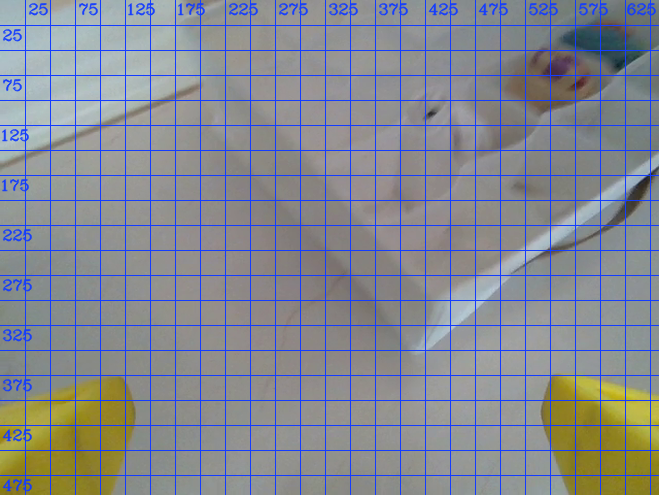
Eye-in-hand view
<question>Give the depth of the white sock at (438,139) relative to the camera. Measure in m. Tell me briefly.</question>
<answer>Roughly 0.291 m.</answer>
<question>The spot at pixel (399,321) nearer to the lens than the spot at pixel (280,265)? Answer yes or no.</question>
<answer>yes</answer>
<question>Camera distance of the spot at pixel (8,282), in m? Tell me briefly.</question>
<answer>Depth: 0.335 m.</answer>
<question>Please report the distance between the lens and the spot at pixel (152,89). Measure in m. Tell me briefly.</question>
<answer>Close to 0.432 m.</answer>
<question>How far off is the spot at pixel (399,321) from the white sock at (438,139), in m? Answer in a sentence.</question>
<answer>The distance is about 0.132 m.</answer>
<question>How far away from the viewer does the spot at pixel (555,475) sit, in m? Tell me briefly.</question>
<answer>Estimated at 0.248 m.</answer>
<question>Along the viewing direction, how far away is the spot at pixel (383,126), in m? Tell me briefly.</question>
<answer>About 0.304 m.</answer>
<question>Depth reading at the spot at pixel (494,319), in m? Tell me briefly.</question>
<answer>Close to 0.301 m.</answer>
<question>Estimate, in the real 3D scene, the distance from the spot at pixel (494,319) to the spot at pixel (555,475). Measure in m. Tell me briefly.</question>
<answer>roughly 0.104 m</answer>
